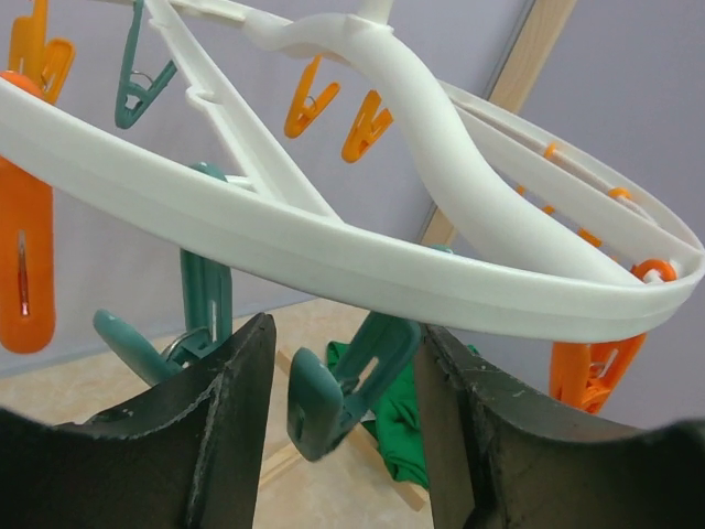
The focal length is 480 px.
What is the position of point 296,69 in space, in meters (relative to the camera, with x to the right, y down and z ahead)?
(-0.067, -0.233, 0.567)

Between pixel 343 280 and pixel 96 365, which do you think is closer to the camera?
pixel 343 280

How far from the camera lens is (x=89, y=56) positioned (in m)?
0.423

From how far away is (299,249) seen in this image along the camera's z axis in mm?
86

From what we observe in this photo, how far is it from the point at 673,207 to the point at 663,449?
709 mm

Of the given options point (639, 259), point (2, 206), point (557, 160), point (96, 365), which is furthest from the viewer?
point (96, 365)

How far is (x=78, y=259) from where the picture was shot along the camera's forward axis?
531 mm

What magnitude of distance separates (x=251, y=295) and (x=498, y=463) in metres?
0.696

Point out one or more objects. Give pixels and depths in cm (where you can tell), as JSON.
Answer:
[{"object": "teal peg", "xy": [342, 386], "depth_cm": 12.2}, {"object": "hanger", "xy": [308, 236]}]

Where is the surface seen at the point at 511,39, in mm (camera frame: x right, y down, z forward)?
(252, -357, 754)

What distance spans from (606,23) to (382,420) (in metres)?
0.608

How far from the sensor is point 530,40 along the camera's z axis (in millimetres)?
360

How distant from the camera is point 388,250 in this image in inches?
3.36

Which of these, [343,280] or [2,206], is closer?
[343,280]

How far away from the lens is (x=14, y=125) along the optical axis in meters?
0.093

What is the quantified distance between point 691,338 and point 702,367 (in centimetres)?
3.9

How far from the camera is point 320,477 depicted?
1.820 feet

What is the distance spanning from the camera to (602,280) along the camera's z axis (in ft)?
0.383
